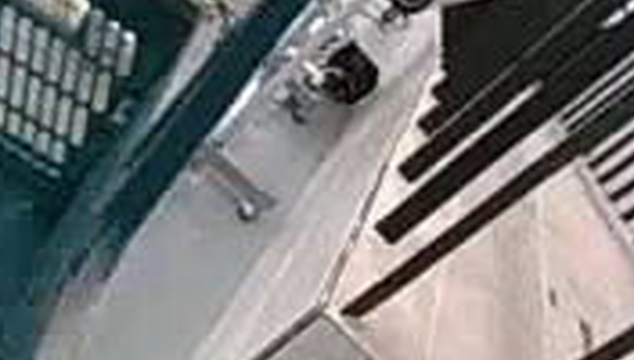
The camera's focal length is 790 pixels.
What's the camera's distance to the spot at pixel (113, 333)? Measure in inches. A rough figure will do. 61 in.
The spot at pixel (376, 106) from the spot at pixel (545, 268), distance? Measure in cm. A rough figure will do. 90 cm.
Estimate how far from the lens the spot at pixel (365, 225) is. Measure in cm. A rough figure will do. 139 cm.
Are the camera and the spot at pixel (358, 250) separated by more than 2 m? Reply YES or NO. NO.
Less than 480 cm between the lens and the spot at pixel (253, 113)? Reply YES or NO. YES.
